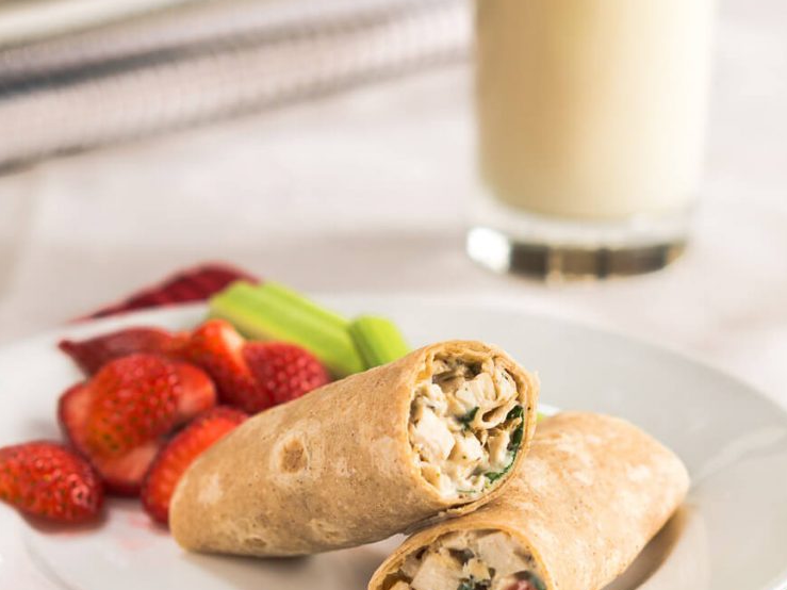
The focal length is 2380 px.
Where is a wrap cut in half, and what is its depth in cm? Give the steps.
Pixel: (362, 456)
Edges: (173, 525), (535, 394)
Span in the image = sqrt((535 - 173)**2 + (525 - 394)**2) = 385 px
Physical span ~ 9.2 cm
Depth = focal length * physical span / span in the image = 2380 * 9.2 / 385 = 56.9 cm
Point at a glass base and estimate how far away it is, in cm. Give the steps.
Pixel: (572, 244)
Edges: (468, 242), (686, 246)
Span in the image = sqrt((686 - 468)**2 + (246 - 242)**2) = 218 px
Physical span ~ 7.5 cm
Depth = focal length * physical span / span in the image = 2380 * 7.5 / 218 = 81.9 cm
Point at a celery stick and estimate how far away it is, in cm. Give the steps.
Pixel: (289, 322)
Edges: (218, 293), (364, 364)
Span in the image = sqrt((364 - 218)**2 + (364 - 293)**2) = 162 px
Physical span ~ 4.8 cm
Depth = focal length * physical span / span in the image = 2380 * 4.8 / 162 = 70.5 cm
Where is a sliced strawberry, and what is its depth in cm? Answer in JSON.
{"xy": [42, 480], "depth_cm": 60.3}
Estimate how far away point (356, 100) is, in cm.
104.5
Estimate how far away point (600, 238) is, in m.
0.81
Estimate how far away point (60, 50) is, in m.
0.94
